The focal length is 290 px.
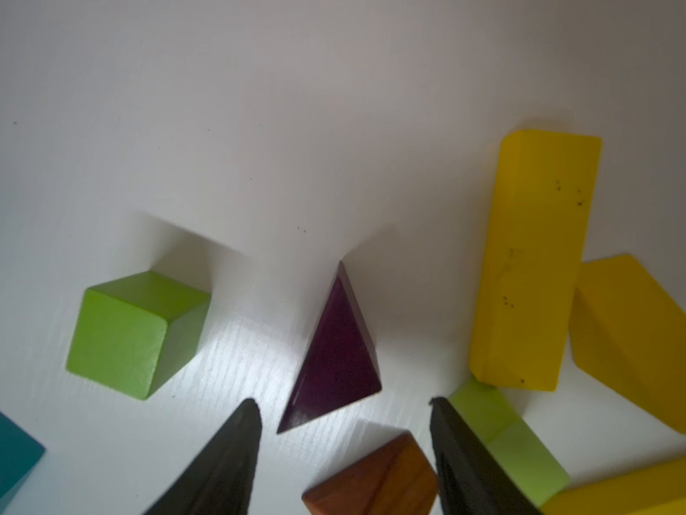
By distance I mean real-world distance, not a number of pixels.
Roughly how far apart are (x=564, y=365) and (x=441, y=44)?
0.143m

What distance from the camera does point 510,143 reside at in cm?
11.4

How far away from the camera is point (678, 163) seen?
0.124m

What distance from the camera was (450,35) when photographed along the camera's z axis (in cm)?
11.7

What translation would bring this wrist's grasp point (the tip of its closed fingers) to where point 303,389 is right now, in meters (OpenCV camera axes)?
(-0.014, -0.005, 0.009)

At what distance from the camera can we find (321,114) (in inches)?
4.68

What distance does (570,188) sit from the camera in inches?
4.36

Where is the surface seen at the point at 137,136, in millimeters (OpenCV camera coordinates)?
(-85, -47, 118)

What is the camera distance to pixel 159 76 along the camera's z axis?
0.116 m

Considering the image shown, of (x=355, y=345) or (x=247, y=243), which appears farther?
(x=247, y=243)

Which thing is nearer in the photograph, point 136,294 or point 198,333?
point 136,294

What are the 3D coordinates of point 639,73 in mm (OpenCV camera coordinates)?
(124, -72, 120)

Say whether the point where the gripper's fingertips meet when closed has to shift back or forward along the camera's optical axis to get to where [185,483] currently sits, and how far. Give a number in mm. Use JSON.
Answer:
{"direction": "back", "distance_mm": 32}

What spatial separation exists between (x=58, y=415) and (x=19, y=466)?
23mm

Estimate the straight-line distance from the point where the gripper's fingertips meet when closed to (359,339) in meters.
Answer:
0.024

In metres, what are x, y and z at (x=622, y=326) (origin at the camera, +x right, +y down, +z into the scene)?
(0.107, 0.025, 0.112)

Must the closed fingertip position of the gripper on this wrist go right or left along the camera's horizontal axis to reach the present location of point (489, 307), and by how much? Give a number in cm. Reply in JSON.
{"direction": "right", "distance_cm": 6.0}

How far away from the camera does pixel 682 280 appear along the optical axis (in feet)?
0.431

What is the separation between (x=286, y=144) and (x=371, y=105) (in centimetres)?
3.9

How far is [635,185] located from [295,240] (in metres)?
0.150

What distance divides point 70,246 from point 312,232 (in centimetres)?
10.5

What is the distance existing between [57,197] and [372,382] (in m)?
0.149

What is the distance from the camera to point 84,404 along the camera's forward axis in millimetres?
134

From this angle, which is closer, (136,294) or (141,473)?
(136,294)

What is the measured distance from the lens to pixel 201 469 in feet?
0.221
